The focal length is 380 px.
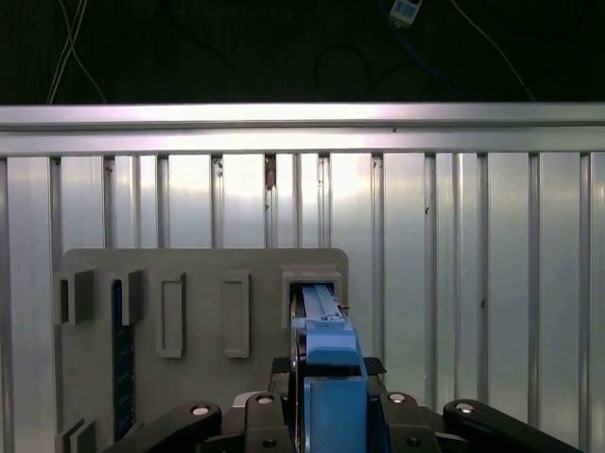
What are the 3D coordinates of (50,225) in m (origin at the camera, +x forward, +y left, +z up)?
(0.277, 0.186, 0.004)

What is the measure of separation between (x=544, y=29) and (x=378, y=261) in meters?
1.252

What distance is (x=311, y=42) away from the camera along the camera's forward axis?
1.110 metres

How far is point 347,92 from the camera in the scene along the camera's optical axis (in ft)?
3.664

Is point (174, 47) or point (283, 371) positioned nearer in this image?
point (283, 371)

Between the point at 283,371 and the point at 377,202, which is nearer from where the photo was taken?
the point at 283,371

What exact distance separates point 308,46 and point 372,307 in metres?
1.026

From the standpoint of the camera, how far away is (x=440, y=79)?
44.05 inches

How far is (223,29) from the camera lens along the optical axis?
3.636ft

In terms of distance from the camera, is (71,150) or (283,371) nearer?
(283,371)

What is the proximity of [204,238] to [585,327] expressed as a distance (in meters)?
0.298

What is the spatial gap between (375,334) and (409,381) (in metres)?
0.045

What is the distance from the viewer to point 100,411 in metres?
0.273

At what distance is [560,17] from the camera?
44.26 inches

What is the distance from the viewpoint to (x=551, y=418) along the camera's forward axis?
284 millimetres

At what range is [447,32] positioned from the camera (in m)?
1.114

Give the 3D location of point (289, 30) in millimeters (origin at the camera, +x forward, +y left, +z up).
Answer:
(1109, 31, 596)

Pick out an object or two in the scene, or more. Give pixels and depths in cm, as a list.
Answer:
- disk (326, 354): 12.4 cm
- fixture plate (203, 284): 27.1 cm
